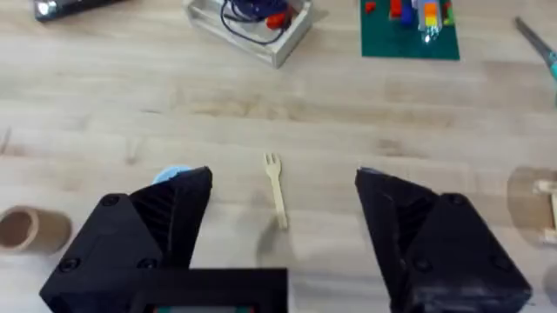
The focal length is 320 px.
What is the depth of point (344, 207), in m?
0.445
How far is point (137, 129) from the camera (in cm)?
48.7
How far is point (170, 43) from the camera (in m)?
0.541
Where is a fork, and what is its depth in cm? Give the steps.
Location: (271, 161)
Edge pixels: (271, 153), (280, 227)
Span in the image = √((280 − 271)² + (227 − 153)²) = 75 px
Real span ≈ 10.7 cm
Depth = focal length × real span ÷ span in the image = 320 × 10.7 ÷ 75 = 45.7 cm
